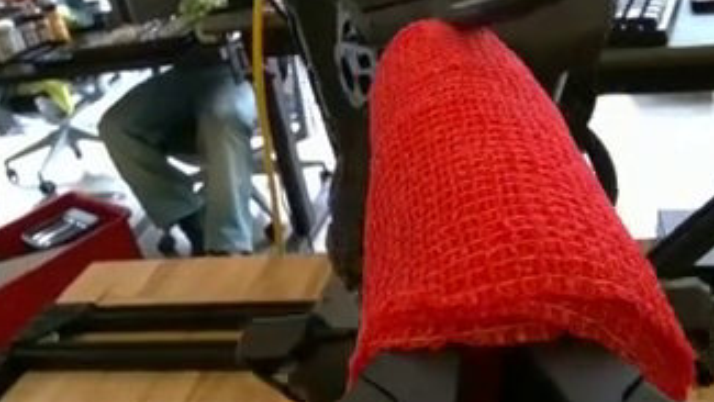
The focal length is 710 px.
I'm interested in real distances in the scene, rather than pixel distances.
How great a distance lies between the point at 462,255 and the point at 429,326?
1.1 cm

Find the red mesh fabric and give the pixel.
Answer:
[501,209]

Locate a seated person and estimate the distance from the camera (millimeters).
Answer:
(185, 132), 2417 millimeters

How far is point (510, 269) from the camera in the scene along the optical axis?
8.8cm

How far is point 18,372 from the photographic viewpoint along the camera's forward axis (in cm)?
68.1

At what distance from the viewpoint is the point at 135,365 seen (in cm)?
65.2

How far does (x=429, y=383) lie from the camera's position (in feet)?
0.240

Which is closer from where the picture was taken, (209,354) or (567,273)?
(567,273)

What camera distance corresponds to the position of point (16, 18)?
217.1 cm

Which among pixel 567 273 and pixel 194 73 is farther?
pixel 194 73

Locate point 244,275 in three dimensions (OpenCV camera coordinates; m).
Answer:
(-0.115, 0.078, 0.749)

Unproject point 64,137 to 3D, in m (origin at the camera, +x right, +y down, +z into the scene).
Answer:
(-1.354, -0.296, 3.385)

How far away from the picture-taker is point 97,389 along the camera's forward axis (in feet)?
2.103

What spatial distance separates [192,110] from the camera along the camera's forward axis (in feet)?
7.803

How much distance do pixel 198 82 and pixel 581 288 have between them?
230.9cm

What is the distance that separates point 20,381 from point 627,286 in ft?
2.291

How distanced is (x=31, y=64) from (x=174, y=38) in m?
0.452

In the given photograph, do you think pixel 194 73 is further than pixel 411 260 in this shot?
Yes

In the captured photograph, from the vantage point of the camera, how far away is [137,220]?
2651 mm
